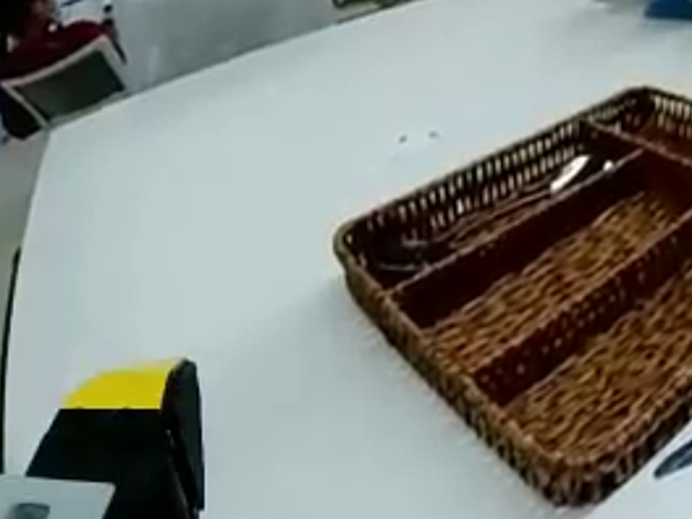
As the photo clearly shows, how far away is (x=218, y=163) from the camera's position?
0.667 m

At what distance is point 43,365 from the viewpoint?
0.417 m

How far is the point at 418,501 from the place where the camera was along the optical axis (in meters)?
0.275

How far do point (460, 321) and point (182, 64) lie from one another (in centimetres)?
92.8

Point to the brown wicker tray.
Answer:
(598, 273)

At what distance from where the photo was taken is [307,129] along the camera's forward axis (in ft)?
2.270

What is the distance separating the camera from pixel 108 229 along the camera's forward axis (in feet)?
1.918

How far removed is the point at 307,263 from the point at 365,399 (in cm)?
15.8

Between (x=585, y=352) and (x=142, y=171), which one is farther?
(x=142, y=171)

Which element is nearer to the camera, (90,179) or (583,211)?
(583,211)

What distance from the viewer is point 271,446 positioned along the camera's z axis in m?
0.322

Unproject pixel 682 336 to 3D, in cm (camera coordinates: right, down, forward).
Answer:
(20.5, 5.8, 30.1)

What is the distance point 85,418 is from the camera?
3.79 inches

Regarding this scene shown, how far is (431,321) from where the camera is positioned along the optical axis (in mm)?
373

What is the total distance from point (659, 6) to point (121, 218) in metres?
0.888

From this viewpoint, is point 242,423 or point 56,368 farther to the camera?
point 56,368

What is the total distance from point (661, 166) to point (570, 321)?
179mm

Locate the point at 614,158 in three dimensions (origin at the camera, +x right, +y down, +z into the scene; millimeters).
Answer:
(230, -82, 430)
